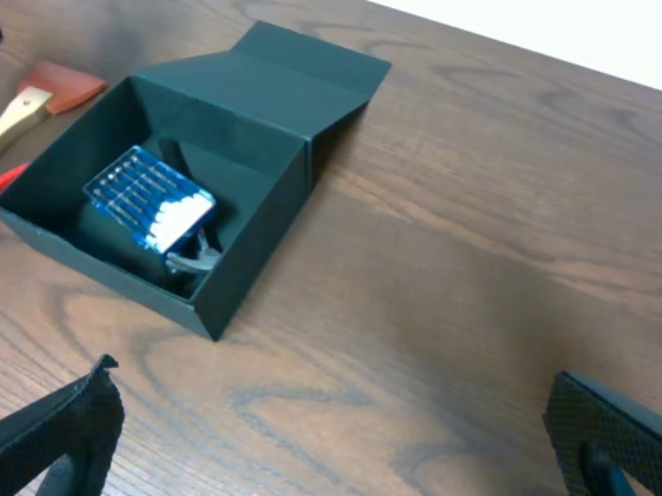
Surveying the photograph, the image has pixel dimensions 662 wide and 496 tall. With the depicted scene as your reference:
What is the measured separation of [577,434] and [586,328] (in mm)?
371

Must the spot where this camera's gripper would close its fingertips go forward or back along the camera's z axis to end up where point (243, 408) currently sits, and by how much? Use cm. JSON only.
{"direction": "forward", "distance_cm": 26.2}

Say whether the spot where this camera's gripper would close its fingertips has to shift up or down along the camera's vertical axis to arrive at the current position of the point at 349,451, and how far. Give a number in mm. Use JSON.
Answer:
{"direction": "down", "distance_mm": 122}

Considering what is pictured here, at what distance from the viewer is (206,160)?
0.48m

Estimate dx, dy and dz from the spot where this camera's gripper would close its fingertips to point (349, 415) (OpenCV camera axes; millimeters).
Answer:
(15, 99, 262)

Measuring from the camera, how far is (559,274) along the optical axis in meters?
0.43

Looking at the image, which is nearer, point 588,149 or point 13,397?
point 13,397

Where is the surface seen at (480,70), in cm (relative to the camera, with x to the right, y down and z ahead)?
(19.6, -23.2, 58.2)

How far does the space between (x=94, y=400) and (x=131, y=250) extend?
1.199 ft

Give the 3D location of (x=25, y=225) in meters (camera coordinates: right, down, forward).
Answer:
(-0.235, -0.018, 0.341)

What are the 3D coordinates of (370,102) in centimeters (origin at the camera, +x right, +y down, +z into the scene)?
(4.8, -17.7, 54.2)

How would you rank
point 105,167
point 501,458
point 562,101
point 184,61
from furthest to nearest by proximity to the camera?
point 562,101 > point 184,61 > point 105,167 > point 501,458

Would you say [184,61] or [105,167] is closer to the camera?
[105,167]

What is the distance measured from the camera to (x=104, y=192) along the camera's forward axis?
41.9 centimetres

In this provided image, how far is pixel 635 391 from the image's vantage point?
37.6cm

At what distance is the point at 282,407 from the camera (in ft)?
1.18

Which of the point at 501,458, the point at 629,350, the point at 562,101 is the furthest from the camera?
the point at 562,101

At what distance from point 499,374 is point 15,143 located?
0.55 meters

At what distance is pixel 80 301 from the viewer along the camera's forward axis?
0.40 m

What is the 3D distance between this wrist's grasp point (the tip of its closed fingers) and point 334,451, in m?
0.28

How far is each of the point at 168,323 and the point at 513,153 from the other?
16.09 inches

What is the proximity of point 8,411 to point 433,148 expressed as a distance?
0.47 m

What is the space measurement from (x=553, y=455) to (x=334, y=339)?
19.4 cm

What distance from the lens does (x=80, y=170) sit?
16.74 inches

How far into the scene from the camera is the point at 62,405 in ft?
0.25

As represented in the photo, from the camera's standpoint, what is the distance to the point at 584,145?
0.52 metres
